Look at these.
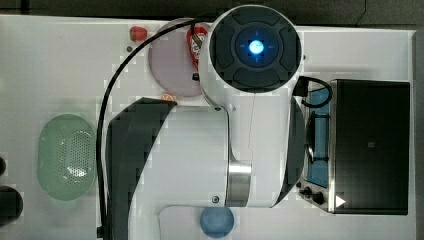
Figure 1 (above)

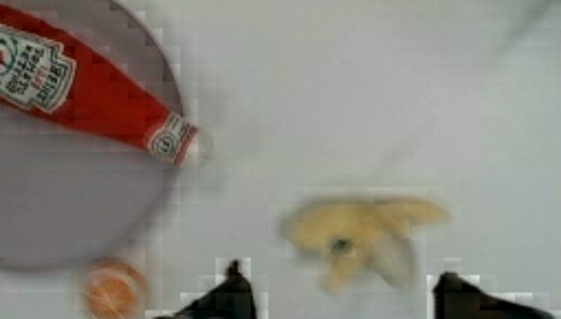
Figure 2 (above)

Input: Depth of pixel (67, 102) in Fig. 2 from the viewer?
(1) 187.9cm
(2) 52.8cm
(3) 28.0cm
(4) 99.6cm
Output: 2
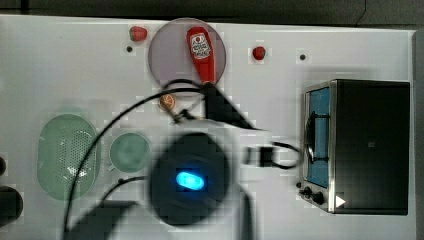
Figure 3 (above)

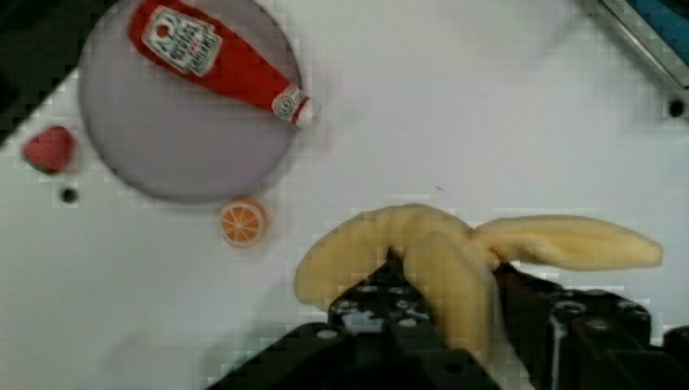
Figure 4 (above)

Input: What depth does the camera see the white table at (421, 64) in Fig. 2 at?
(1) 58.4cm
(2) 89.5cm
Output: 1
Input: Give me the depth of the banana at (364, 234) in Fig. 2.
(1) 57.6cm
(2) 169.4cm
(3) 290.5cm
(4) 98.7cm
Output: 1
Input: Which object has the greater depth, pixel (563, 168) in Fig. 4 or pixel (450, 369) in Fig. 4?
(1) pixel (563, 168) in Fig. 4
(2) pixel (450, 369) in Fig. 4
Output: 1
